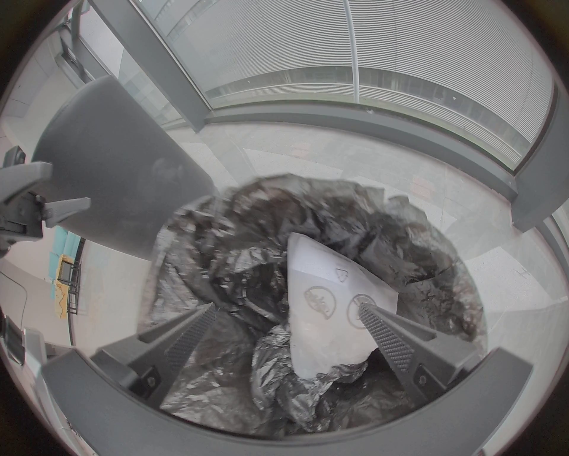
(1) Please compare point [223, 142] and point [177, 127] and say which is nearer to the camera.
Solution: point [223, 142]
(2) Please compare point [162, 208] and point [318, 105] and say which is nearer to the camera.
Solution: point [162, 208]
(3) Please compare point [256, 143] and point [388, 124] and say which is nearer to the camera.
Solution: point [388, 124]
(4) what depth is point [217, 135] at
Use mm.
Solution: 642
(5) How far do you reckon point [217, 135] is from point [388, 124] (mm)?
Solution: 708
